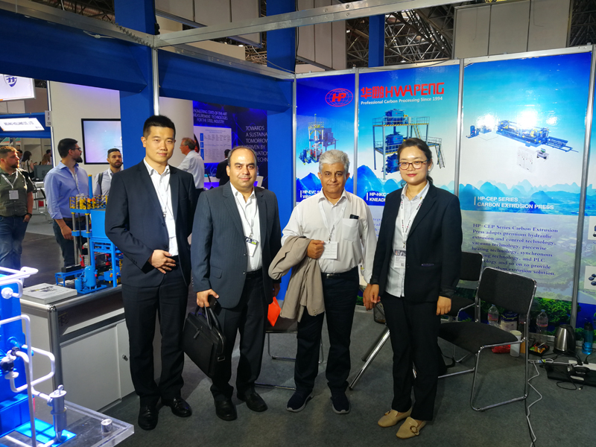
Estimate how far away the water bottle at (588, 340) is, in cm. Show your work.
Endpoints: (589, 322), (586, 354)
True size ≈ 27.1 cm
Size in the image = √((589 - 586)² + (354 - 322)²) = 32 px
Focal length ≈ 470 px
Depth = focal length × true size / size in the image = 470 × 27.1 / 32 = 398.0 cm
